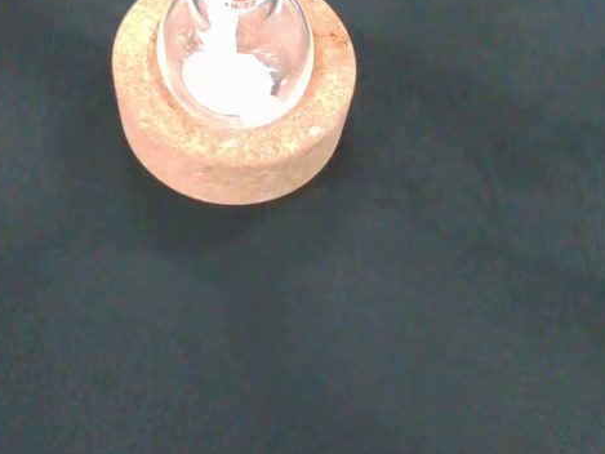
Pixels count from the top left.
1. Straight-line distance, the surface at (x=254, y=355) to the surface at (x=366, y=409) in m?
Close to 0.038 m.
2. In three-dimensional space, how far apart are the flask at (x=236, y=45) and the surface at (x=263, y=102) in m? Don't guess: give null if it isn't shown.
That's roughly 0.022 m.
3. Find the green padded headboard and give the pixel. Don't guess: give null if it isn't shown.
null
